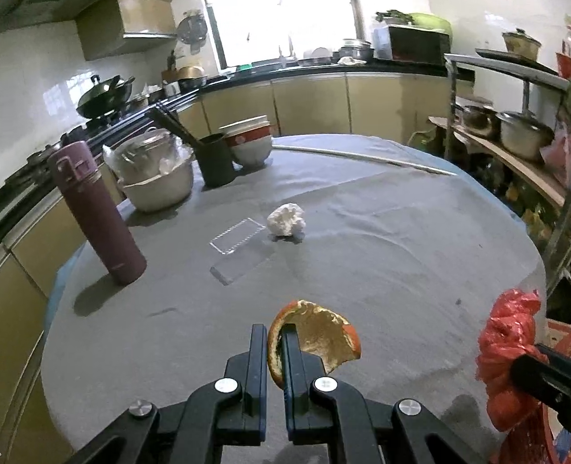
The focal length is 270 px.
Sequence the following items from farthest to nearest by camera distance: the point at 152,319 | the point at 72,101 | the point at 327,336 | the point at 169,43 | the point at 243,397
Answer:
the point at 169,43, the point at 72,101, the point at 152,319, the point at 327,336, the point at 243,397

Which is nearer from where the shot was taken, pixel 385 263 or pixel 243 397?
pixel 243 397

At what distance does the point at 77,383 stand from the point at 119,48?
1.831 metres

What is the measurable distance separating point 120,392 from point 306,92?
1.581 metres

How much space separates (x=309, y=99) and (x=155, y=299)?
1.444 m

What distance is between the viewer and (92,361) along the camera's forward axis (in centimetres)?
24.9

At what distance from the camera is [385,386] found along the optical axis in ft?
0.666

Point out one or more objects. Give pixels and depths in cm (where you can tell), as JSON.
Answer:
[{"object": "purple flask", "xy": [96, 214], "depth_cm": 30.0}, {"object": "clear plastic lid", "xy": [238, 234]}, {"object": "clear tray", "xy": [242, 263]}, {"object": "grey cloth", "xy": [381, 268], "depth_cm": 31.9}, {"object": "black chopstick cup", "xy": [218, 161], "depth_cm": 55.5}, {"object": "crumpled white tissue", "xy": [287, 220], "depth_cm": 38.6}]

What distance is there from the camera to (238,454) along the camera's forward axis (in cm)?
16.7

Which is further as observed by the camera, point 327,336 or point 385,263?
point 385,263

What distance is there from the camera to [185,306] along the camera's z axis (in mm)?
312

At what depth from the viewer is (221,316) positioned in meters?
0.294

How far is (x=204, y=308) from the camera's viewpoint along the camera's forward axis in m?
0.306

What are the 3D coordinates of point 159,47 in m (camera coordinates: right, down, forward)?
(-0.940, -1.484, 1.618)

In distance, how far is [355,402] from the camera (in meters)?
0.066

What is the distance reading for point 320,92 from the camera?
1.419 meters

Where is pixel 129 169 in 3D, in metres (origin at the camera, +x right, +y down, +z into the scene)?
(-0.302, -0.131, 0.467)

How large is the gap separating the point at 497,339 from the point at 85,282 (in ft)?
1.777
